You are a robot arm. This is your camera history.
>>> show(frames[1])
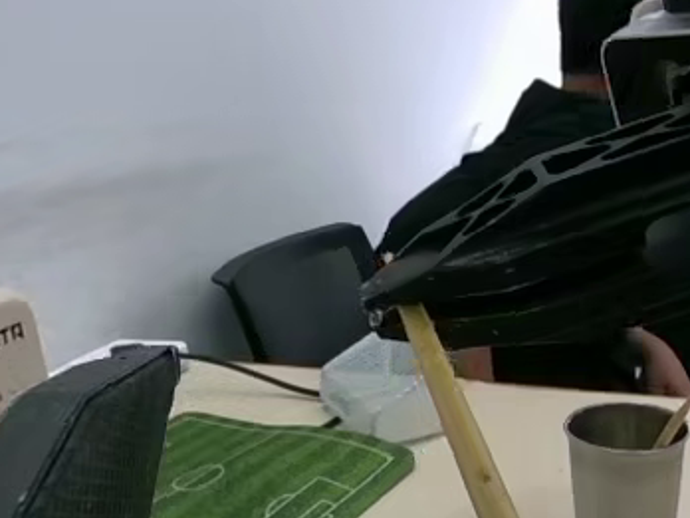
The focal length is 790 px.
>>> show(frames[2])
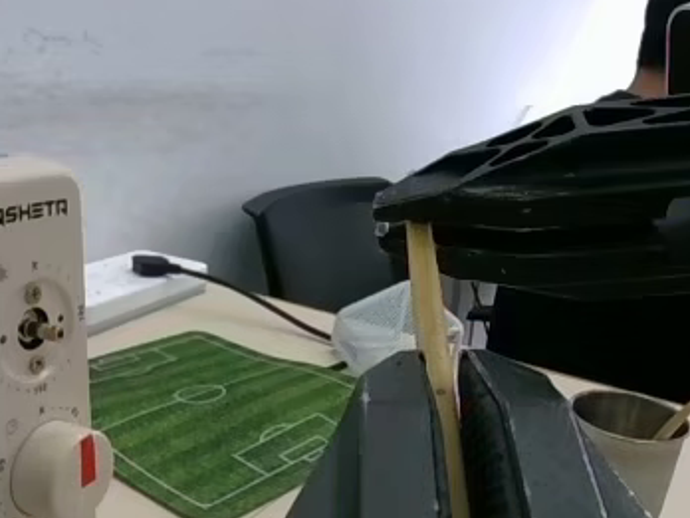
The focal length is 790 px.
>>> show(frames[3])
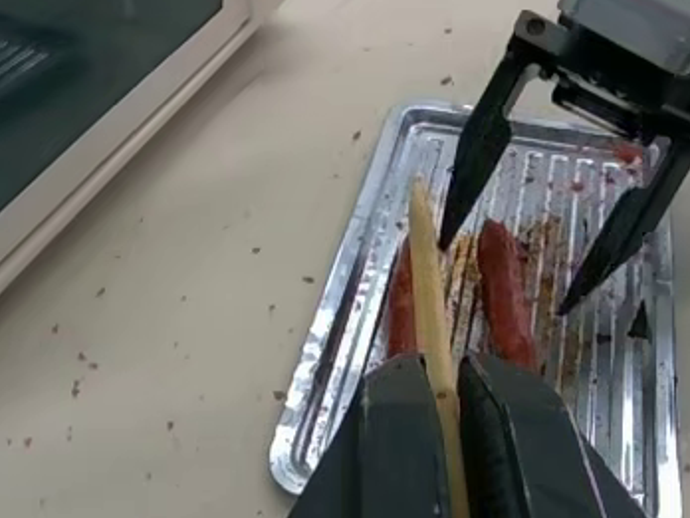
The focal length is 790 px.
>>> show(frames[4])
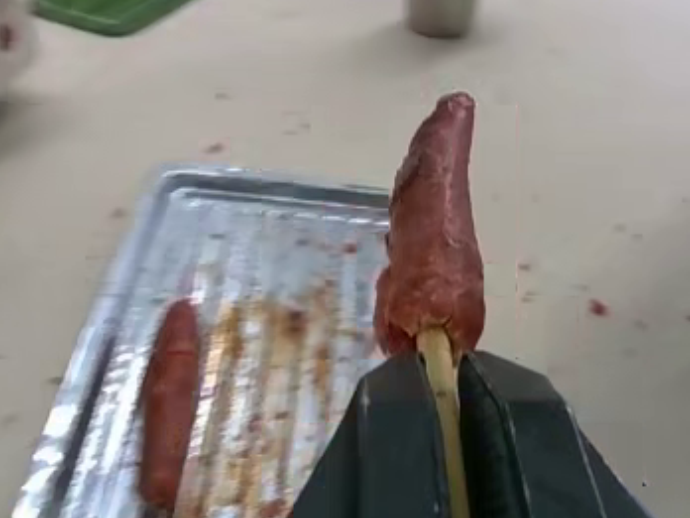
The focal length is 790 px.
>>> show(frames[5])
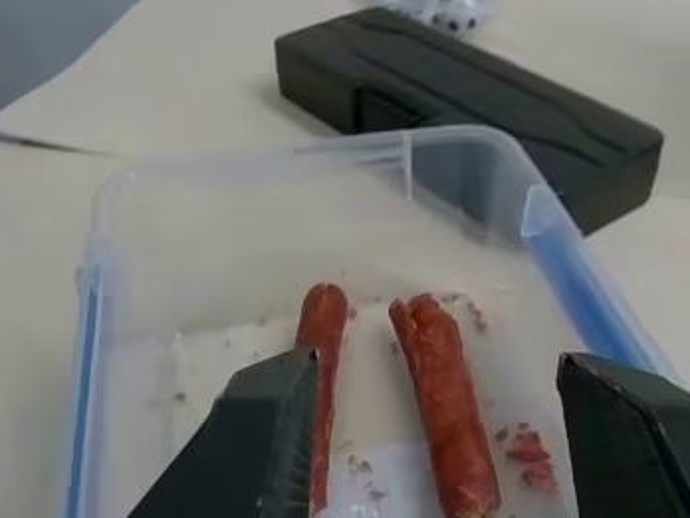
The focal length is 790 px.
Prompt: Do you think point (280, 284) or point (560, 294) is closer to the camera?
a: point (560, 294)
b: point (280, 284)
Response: a

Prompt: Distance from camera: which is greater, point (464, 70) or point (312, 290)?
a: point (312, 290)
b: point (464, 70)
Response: b

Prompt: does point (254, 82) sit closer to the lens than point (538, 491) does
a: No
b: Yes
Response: a

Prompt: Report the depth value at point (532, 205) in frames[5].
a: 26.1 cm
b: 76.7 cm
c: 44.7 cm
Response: a

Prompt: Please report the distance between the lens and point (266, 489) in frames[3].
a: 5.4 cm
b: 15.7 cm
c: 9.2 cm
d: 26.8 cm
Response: d

